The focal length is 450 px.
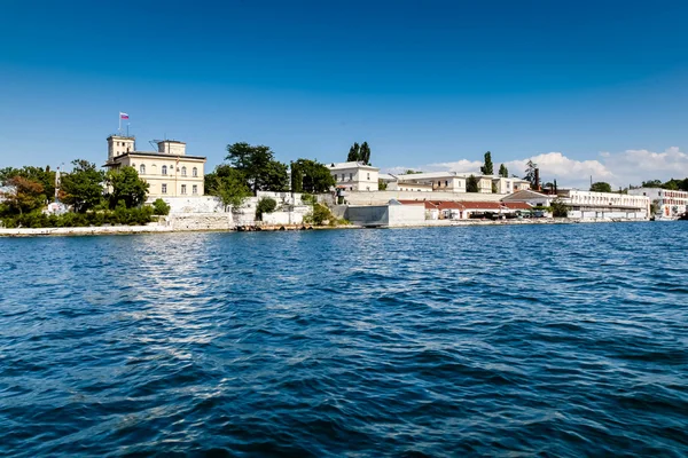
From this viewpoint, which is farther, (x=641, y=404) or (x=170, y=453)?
(x=641, y=404)

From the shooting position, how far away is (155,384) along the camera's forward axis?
6887mm

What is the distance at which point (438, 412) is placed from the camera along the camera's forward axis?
18.6ft

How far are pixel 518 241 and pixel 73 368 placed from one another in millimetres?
38653

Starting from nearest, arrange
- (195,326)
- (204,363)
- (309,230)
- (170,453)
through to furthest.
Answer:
(170,453) → (204,363) → (195,326) → (309,230)

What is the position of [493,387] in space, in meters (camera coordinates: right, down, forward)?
(2.14, 2.27, 6.45)

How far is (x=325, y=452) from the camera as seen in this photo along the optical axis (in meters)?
4.76

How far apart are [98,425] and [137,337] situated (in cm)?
436

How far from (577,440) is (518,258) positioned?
2128cm

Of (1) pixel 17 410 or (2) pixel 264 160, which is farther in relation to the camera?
(2) pixel 264 160

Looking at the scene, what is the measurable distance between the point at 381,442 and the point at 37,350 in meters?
7.37

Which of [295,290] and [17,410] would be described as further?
[295,290]

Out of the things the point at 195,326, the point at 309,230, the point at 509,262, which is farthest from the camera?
the point at 309,230

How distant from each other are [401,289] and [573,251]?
1860 cm

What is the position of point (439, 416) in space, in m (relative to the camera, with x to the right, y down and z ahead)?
(1.18, 2.31, 5.57)

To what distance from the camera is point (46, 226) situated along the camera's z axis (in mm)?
53188

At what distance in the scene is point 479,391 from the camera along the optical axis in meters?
6.36

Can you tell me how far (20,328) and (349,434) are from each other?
9.30m

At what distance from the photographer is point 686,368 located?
7027 millimetres

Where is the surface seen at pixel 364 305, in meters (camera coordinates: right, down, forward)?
(0.56, 2.13, 12.66)

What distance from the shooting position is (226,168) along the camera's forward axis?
76.4 metres

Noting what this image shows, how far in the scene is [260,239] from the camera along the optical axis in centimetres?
4569

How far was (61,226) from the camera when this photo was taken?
5341 cm
